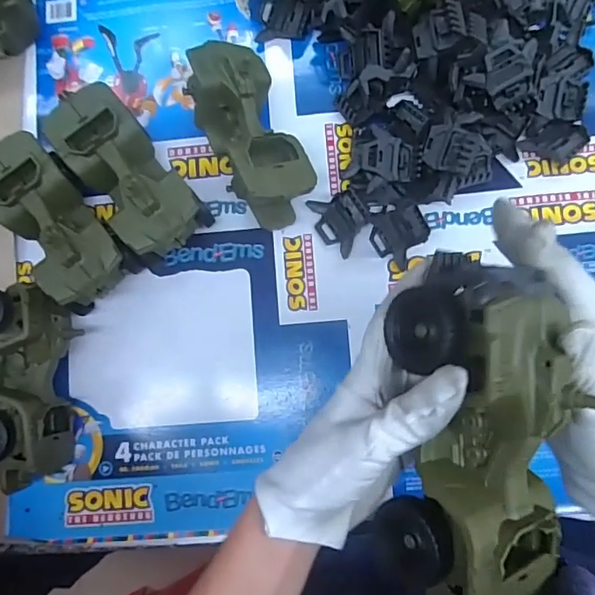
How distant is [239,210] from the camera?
1.750 feet

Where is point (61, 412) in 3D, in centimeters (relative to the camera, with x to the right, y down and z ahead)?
(-23.0, 11.2, 49.8)

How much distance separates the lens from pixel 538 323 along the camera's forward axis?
0.245m

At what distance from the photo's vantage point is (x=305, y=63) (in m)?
0.569

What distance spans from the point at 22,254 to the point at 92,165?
0.135m

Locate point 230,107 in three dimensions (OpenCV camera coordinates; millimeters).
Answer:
(-65, -185, 495)

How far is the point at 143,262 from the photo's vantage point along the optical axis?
50.3 cm

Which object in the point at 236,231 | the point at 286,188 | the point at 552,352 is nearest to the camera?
the point at 552,352

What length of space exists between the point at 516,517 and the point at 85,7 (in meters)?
0.644

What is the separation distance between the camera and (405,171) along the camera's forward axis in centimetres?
49.7

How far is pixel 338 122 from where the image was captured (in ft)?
1.774

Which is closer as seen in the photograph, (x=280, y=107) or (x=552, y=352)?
(x=552, y=352)

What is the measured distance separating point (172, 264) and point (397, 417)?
1.170 feet

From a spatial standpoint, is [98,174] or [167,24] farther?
[167,24]

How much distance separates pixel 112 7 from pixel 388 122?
339 mm

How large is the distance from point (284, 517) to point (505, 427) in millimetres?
121

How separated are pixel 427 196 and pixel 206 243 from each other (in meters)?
0.228

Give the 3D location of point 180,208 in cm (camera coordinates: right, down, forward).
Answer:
(-10.7, -8.2, 46.9)

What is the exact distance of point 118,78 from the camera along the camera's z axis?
1.849 ft

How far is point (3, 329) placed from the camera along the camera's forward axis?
18.23 inches

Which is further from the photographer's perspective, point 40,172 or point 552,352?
point 40,172

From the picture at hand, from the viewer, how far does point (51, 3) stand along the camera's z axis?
1.891 ft

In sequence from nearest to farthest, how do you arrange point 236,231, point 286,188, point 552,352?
1. point 552,352
2. point 286,188
3. point 236,231
